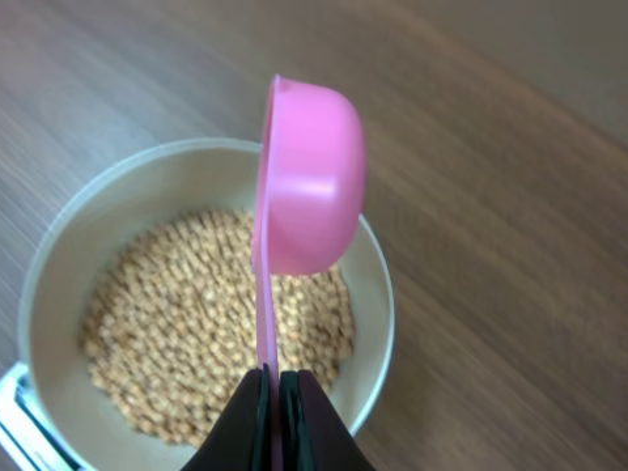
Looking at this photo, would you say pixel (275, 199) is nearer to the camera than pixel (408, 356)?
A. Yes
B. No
A
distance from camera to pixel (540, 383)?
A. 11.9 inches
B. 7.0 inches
A
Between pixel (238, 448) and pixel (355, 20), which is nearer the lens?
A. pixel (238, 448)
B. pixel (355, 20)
A
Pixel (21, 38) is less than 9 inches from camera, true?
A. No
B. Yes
A
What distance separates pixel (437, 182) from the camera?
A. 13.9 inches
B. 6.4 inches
A
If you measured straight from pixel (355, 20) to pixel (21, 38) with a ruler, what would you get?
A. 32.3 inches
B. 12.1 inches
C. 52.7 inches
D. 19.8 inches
B
